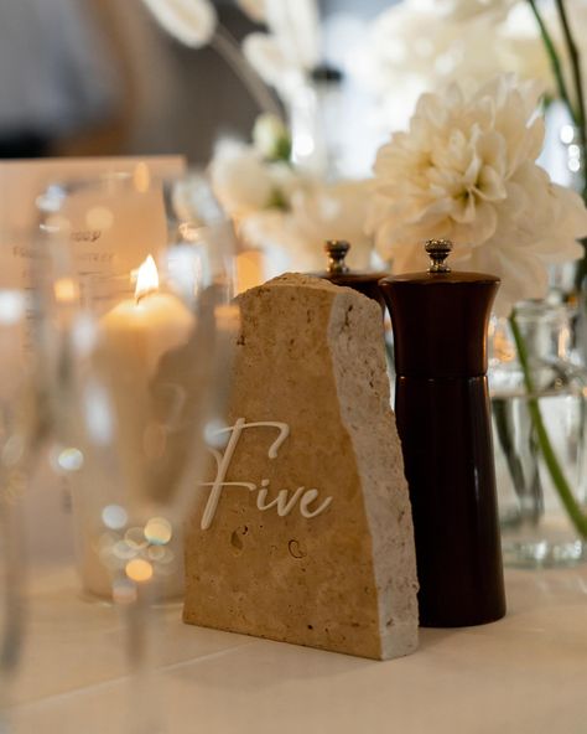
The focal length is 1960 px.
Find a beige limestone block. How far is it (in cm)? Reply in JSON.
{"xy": [326, 456], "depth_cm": 76.1}
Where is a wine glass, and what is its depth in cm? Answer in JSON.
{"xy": [138, 367], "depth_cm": 62.7}
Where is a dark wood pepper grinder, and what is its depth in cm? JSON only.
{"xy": [446, 437], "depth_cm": 79.3}
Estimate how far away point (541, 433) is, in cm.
88.8
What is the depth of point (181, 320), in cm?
64.4
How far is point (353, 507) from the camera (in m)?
0.749
